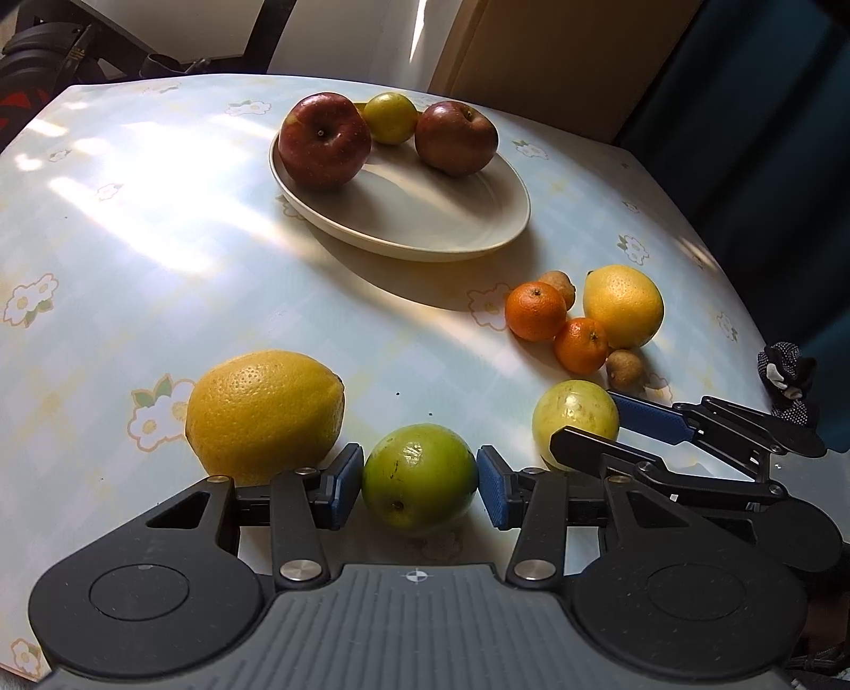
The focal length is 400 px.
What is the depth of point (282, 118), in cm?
29.7
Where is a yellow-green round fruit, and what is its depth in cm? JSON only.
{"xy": [577, 403], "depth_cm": 18.0}
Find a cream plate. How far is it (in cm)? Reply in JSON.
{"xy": [399, 209], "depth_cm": 26.3}
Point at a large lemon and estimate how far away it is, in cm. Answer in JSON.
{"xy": [264, 413], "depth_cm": 12.2}
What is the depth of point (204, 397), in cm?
12.2
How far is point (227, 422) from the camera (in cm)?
11.7
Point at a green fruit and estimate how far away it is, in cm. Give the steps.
Position in the image: (420, 473)
Edge pixels: (369, 507), (469, 449)
Span in the image = sqrt((469 - 369)**2 + (507 - 449)**2) = 116 px
Real span ~ 4.0 cm
Depth = focal length * real span / span in the image = 400 * 4.0 / 116 = 13.8 cm
